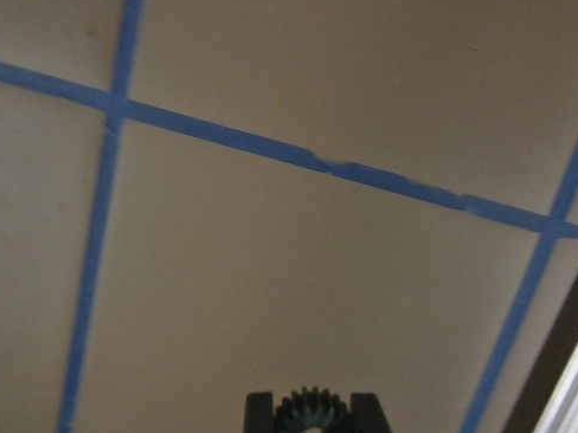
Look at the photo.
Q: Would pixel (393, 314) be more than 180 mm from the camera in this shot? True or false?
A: true
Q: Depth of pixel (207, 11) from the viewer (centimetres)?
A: 27.5
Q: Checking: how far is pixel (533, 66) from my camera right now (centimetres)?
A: 27.8
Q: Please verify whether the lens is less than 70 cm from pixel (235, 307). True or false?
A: true
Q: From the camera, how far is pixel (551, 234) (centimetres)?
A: 30.0
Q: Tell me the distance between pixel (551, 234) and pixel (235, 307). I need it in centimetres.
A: 17.8
